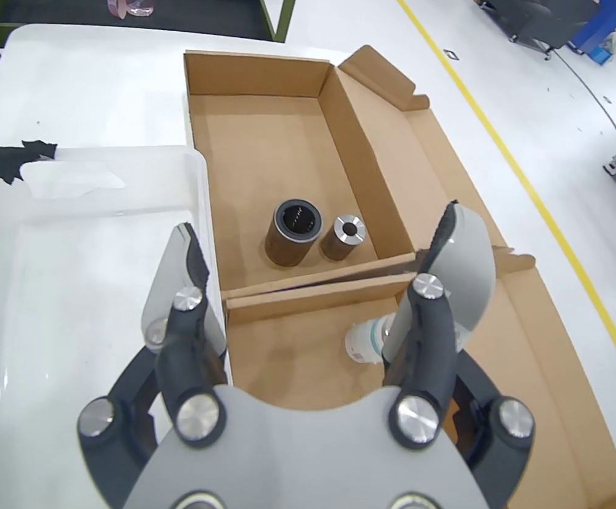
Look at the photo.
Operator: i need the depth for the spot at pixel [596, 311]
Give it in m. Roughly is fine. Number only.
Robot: 1.35
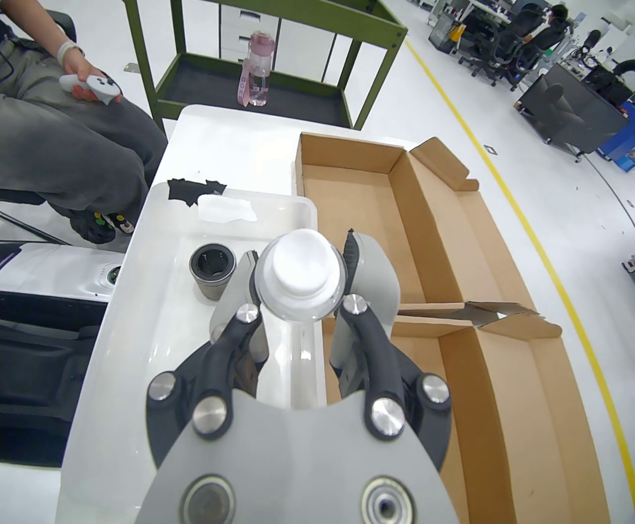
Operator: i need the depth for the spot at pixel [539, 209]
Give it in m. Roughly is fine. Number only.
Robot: 1.75
